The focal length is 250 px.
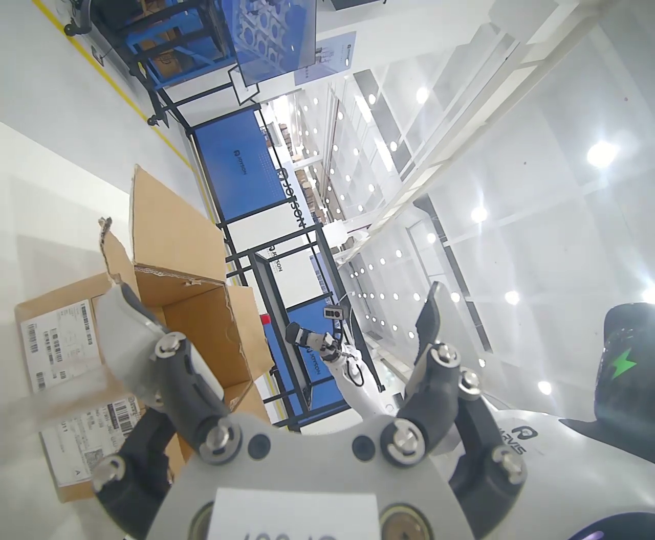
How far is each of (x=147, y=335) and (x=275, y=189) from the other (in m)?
3.521

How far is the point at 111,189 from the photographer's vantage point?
0.506 metres

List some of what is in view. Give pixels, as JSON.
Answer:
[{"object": "box", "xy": [178, 286]}]

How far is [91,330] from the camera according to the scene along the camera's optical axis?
0.259 m

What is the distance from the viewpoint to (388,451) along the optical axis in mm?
56

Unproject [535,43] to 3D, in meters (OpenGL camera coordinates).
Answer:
(2.559, 2.655, -2.450)

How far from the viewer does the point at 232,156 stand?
3419mm

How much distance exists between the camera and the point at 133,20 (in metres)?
1.691

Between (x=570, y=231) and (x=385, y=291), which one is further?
(x=385, y=291)

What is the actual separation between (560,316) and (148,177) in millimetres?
4861

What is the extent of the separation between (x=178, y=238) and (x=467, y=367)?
0.394 m

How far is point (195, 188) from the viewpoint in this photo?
3.070m

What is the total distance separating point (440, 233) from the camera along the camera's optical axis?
5.003m

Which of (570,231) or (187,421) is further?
(570,231)

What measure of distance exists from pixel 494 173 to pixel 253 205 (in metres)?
3.715

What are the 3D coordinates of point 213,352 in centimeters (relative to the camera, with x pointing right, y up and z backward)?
(-22.4, -17.4, -54.4)

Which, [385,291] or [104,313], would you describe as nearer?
[104,313]

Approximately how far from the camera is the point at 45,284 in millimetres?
308
